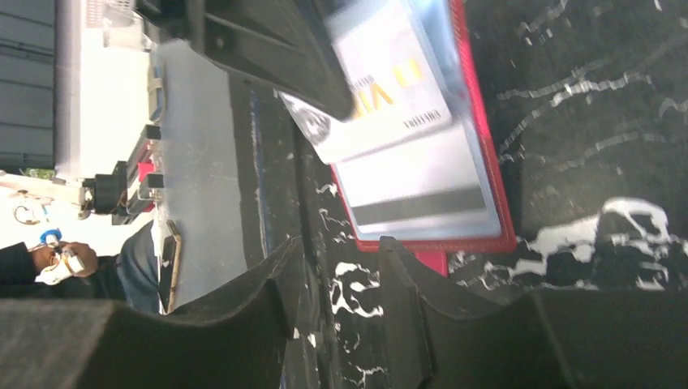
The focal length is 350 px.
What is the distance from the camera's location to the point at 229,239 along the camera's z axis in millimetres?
447

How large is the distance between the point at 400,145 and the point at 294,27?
74mm

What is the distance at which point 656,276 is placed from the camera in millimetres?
131

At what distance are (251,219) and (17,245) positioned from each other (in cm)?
101.7

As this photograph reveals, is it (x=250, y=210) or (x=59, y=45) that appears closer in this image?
(x=250, y=210)

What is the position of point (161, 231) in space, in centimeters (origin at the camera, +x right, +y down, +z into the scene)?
(-36.5, 6.6, 69.9)

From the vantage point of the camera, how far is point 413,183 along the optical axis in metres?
0.185

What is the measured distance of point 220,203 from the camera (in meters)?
0.476

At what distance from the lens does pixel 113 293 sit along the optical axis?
101.9cm

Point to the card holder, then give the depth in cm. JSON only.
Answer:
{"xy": [430, 245], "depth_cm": 19.4}

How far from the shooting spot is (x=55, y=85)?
75.60 inches

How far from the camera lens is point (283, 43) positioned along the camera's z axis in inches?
6.40

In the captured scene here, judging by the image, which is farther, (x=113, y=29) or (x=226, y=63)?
(x=113, y=29)

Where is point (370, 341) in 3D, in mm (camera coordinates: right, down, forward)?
(18, 102, 250)

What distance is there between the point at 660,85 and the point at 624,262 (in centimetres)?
6.9

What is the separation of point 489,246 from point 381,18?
11.8 centimetres

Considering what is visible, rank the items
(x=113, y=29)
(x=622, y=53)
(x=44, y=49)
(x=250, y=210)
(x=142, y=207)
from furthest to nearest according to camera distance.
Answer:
(x=44, y=49)
(x=142, y=207)
(x=113, y=29)
(x=250, y=210)
(x=622, y=53)

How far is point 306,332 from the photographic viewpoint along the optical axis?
12.54 inches
